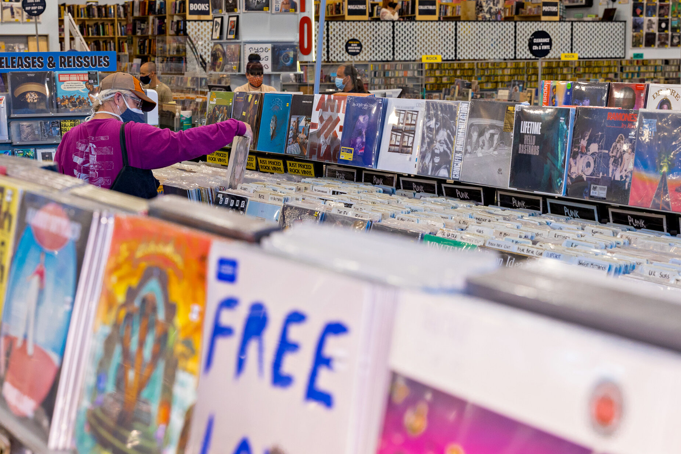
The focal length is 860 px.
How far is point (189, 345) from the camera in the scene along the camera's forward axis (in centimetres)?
124

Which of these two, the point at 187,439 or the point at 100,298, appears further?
the point at 100,298

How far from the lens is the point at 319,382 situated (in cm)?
101

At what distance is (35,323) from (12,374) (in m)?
0.12

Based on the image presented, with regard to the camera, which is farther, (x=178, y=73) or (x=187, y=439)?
(x=178, y=73)

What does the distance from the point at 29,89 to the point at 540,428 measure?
5.67 meters

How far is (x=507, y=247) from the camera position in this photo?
2.56 m

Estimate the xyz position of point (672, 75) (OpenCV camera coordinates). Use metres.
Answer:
(6.90, -3.15, 17.71)

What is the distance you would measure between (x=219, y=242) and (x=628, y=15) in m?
17.6

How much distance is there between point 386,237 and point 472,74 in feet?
47.0

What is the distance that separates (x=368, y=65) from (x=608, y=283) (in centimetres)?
1244

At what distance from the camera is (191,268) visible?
124 cm

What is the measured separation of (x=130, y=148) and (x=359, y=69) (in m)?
9.54

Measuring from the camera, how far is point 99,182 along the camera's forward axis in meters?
3.79

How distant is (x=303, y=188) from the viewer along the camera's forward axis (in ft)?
12.7

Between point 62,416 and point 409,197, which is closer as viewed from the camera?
point 62,416

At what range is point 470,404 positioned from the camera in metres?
0.86

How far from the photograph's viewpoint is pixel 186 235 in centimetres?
125

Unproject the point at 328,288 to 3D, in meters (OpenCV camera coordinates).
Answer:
(-0.01, 0.07, 1.00)

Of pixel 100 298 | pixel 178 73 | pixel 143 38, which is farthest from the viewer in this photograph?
pixel 143 38

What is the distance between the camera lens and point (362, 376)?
0.96 m

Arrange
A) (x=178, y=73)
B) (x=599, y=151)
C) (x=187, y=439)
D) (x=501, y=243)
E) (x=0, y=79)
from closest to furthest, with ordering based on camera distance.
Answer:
(x=187, y=439) < (x=501, y=243) < (x=599, y=151) < (x=0, y=79) < (x=178, y=73)

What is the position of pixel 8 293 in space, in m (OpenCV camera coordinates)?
(-0.65, 0.13, 1.70)
